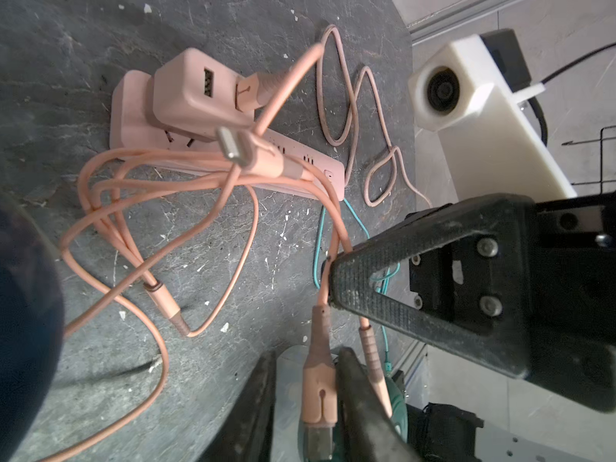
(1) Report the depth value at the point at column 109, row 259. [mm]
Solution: 151 mm.
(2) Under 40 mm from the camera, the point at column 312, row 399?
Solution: No.
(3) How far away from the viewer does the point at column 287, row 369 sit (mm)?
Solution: 241 mm.
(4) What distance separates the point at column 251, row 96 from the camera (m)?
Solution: 0.124 m.
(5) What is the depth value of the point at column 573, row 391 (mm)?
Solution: 87 mm.
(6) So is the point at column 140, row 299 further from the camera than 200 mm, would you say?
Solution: No.
